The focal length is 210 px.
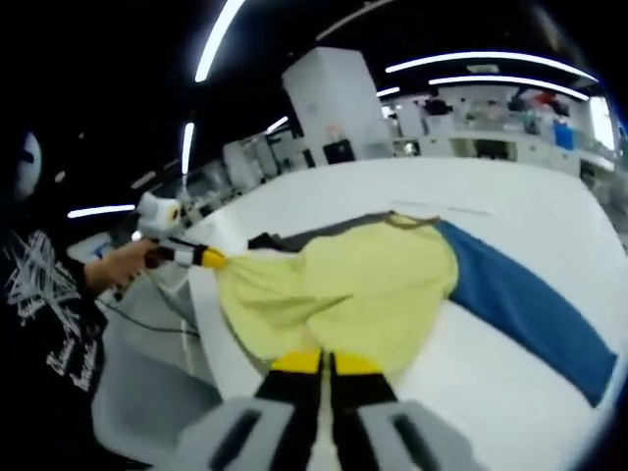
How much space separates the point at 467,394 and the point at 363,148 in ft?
10.06

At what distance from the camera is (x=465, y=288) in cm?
22.2

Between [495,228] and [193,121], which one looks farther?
[193,121]

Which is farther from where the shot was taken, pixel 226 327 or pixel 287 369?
pixel 226 327

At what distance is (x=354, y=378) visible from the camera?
0.08 m

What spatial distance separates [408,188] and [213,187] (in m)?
5.68

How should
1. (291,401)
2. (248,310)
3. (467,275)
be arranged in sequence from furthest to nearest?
(248,310)
(467,275)
(291,401)

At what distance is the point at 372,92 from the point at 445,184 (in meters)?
3.19

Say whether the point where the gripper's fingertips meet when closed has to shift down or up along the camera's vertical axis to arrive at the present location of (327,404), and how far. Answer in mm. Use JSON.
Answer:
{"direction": "down", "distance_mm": 99}

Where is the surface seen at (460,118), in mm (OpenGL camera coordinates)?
(3340, 3289, -3299)

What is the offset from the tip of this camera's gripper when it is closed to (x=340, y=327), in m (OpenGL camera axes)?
(0.010, -0.031, -0.107)

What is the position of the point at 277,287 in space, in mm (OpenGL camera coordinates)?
(-72, -53, -326)

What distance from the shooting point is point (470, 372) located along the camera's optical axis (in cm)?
14.2

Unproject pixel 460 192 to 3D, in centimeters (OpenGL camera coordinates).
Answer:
(39.1, 17.4, -46.8)

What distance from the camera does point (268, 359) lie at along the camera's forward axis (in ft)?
0.75

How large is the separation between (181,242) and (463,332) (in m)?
0.47

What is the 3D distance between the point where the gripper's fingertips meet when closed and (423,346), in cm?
12.8

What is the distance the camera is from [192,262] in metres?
0.30

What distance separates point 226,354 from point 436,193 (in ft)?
2.05

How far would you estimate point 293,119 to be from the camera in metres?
2.99

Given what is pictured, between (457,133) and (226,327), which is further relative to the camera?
(457,133)

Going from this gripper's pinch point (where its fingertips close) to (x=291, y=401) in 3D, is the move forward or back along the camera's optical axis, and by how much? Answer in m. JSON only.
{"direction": "back", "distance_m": 0.067}

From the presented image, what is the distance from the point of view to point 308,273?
1.132 ft

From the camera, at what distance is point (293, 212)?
745 mm

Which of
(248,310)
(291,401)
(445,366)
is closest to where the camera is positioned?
(291,401)

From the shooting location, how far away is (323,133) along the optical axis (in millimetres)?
2809

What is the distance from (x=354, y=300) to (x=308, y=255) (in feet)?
0.49
